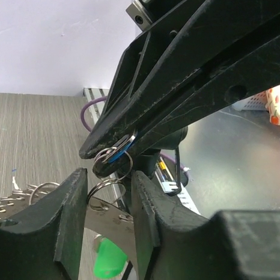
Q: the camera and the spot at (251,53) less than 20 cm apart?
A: yes
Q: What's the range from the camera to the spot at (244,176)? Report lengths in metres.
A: approximately 0.534 m
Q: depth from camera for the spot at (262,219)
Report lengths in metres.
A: approximately 0.036 m
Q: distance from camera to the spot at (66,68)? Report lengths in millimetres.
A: approximately 617 mm
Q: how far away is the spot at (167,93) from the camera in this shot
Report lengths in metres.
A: approximately 0.120 m
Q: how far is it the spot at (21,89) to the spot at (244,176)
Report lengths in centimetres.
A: approximately 53.5 cm
